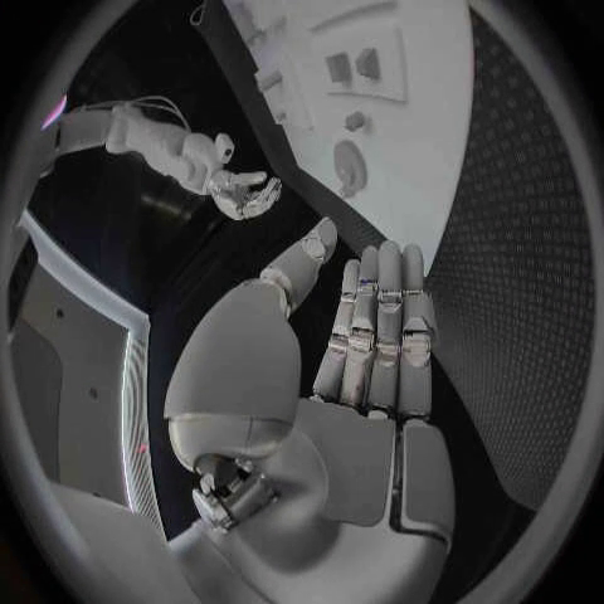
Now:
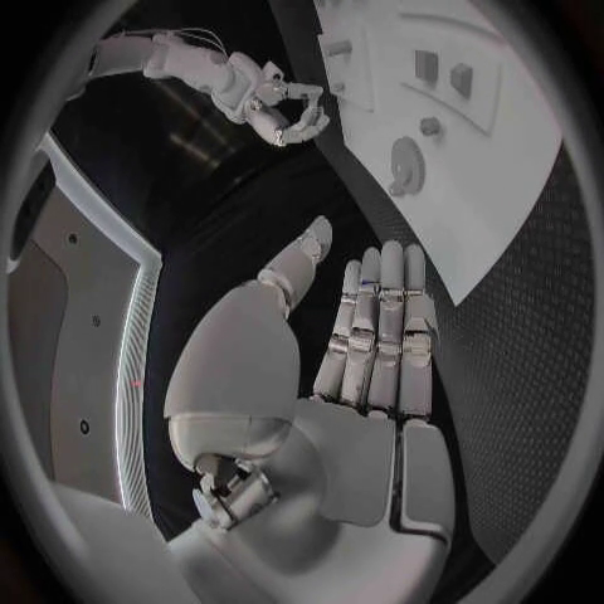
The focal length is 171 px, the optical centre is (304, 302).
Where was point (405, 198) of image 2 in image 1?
[357, 196]
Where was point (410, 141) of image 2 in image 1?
[346, 142]
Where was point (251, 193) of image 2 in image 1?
[225, 236]
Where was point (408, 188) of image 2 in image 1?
[355, 186]
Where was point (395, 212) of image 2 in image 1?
[353, 214]
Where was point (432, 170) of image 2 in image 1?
[371, 161]
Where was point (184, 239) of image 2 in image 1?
[168, 296]
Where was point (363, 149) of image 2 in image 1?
[313, 165]
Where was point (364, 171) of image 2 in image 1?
[320, 186]
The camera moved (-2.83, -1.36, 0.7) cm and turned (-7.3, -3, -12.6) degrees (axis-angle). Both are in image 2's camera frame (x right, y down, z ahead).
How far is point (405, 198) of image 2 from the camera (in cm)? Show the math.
Same point in image 1: (357, 196)
Lens distortion: too large to triangulate
Depth by eye ≈ 22.2 cm
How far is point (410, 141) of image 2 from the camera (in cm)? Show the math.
Same point in image 1: (346, 142)
Lens distortion: too large to triangulate
Depth by eye ≈ 14.9 cm
